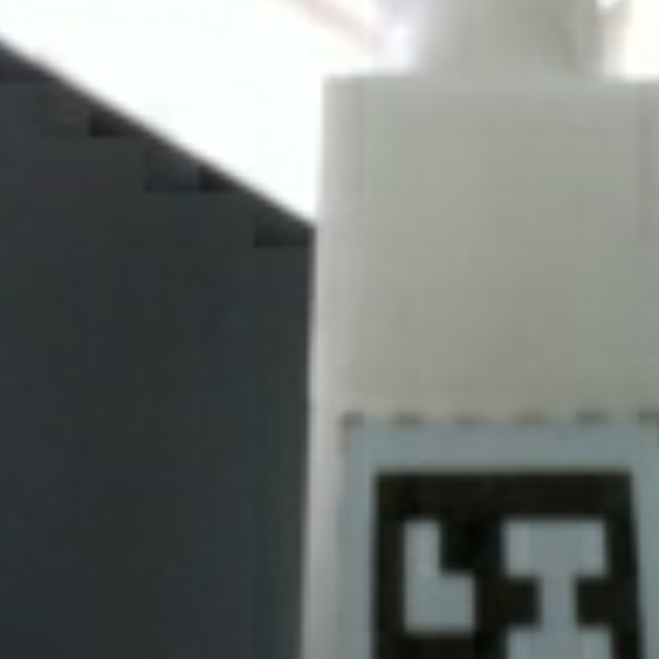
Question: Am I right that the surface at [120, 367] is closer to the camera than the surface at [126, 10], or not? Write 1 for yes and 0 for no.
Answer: 0

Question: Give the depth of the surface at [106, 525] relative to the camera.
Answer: Around 250 millimetres.

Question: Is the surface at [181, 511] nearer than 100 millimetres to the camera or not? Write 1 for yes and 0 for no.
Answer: 0

